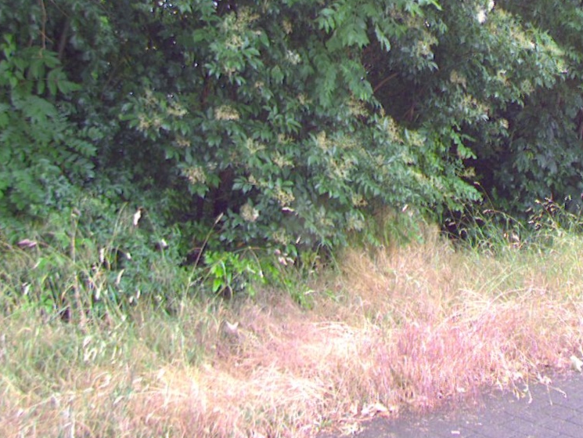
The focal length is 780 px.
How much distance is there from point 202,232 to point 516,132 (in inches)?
174

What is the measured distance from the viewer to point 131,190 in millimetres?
4942

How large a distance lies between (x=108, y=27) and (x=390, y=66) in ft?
8.62

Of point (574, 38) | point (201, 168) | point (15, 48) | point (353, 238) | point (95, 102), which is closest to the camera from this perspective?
point (15, 48)

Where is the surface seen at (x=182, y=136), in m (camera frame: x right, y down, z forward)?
(-0.66, -0.49, 4.74)

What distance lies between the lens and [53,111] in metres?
4.66

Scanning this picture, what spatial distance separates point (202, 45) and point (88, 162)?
1.14 metres

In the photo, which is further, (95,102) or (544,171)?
(544,171)

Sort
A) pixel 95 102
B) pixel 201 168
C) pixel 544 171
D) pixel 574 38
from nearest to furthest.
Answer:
pixel 201 168 → pixel 95 102 → pixel 574 38 → pixel 544 171

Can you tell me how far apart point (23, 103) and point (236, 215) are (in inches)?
55.2

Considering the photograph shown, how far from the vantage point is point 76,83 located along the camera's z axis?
15.1ft

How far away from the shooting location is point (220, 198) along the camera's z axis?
6.00m

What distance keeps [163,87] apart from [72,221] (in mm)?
987

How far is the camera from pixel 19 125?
14.7 feet

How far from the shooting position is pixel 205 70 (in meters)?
4.78

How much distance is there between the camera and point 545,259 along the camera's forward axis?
6982 mm

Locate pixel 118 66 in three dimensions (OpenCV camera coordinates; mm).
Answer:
(-1067, -913, 4805)

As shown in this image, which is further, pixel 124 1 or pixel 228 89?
pixel 228 89

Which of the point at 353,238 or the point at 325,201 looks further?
the point at 353,238

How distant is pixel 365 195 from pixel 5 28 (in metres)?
2.50

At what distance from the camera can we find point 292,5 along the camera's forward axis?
485cm

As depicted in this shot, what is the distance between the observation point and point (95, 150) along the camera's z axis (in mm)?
5054

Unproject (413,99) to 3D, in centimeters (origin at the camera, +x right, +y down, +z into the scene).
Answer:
(103, -96, 642)
